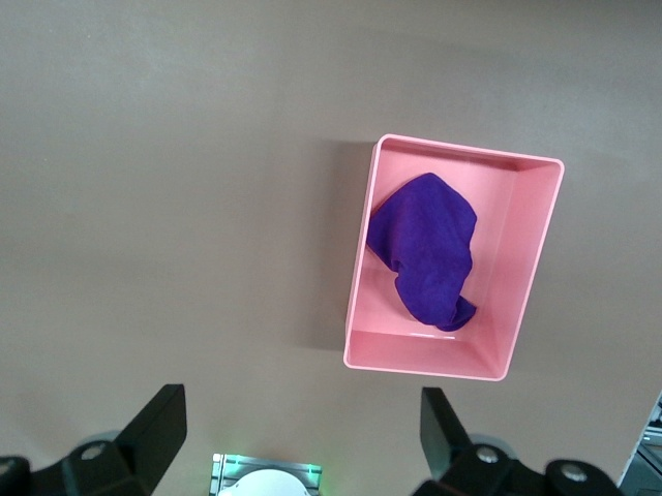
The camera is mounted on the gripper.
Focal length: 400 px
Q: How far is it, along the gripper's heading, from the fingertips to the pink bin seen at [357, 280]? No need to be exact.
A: In the gripper's forward direction, the gap from the tips to the pink bin seen at [357, 280] measures 0.38 m.
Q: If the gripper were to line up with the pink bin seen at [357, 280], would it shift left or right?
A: Relative to my fingers, the pink bin seen at [357, 280] is on my right.
